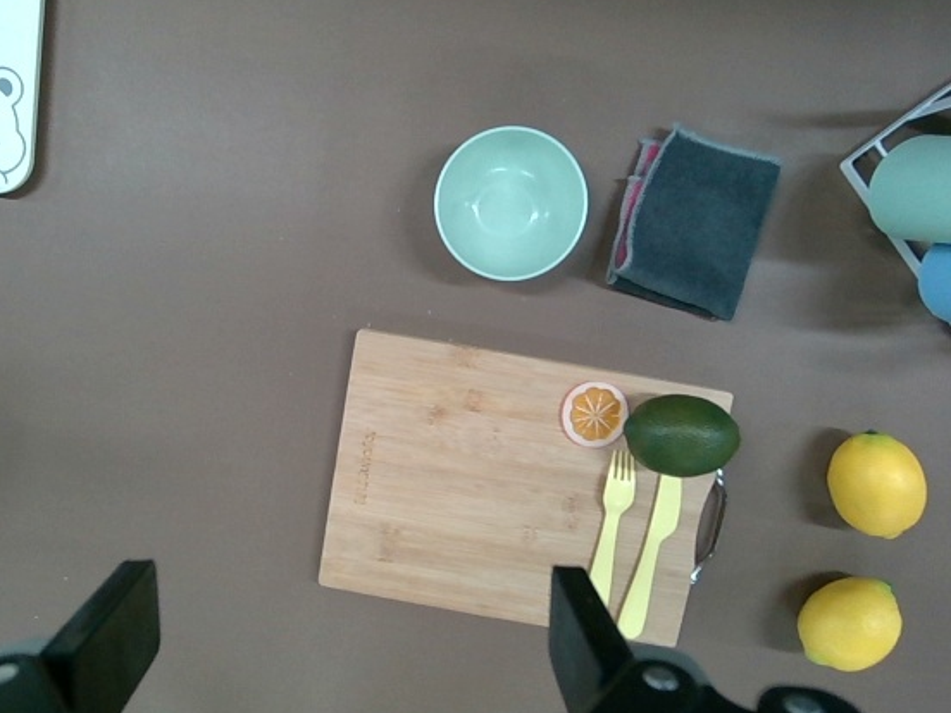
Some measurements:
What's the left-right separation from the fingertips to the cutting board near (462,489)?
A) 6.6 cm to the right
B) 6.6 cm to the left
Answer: A) 6.6 cm to the right
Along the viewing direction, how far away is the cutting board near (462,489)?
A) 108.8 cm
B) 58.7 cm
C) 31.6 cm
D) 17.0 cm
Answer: B) 58.7 cm
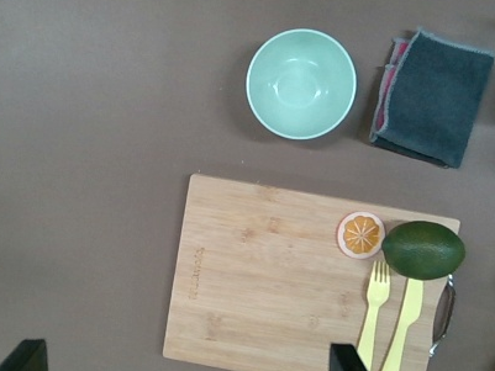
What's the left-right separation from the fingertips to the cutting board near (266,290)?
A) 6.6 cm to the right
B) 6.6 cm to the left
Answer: A) 6.6 cm to the right
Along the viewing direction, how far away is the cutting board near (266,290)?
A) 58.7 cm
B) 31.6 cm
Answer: A) 58.7 cm
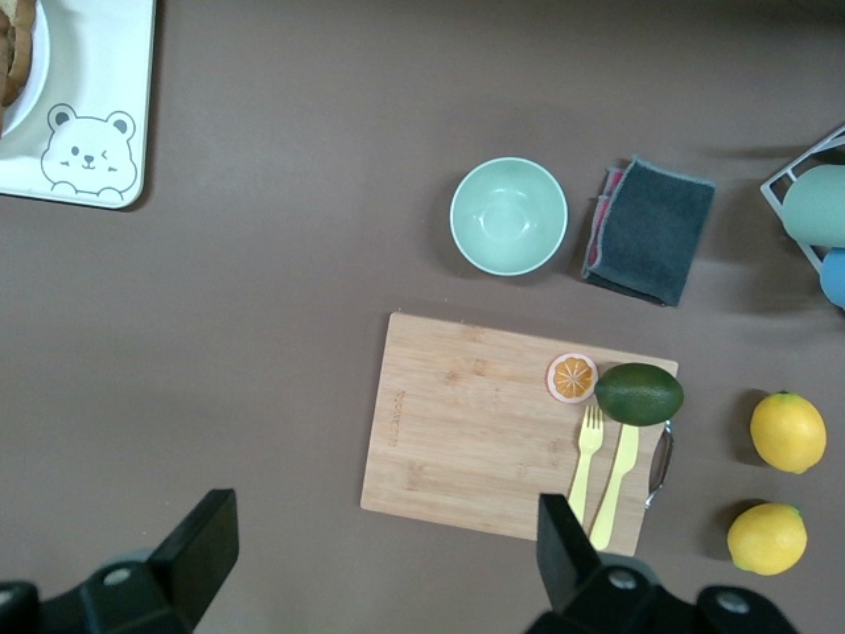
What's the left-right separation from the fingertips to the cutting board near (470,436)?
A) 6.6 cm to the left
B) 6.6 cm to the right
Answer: B) 6.6 cm to the right
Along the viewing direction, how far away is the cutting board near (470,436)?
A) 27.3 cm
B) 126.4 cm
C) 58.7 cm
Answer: C) 58.7 cm
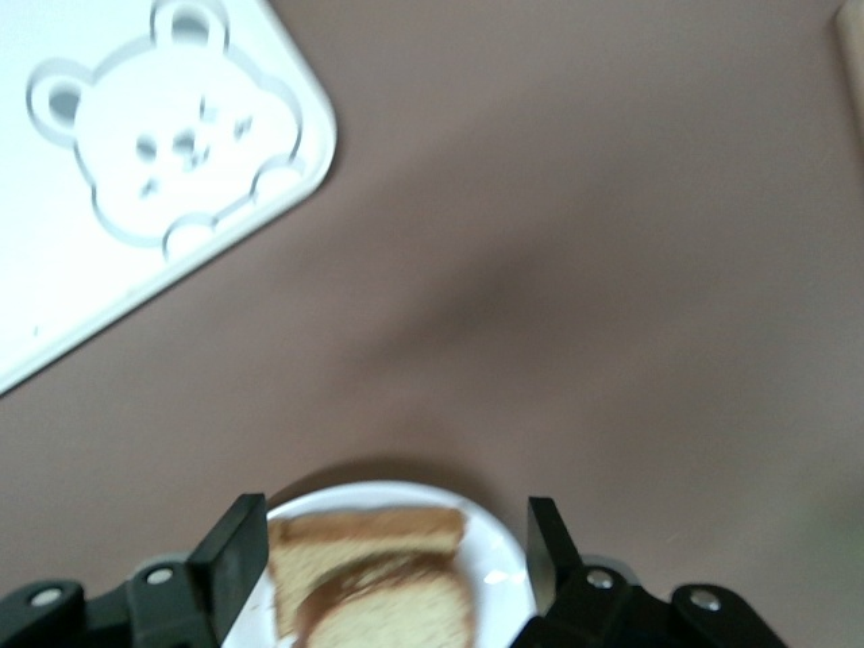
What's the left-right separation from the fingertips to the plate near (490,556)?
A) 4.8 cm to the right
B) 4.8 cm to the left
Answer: A) 4.8 cm to the right
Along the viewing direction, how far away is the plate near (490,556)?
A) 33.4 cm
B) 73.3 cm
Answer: A) 33.4 cm
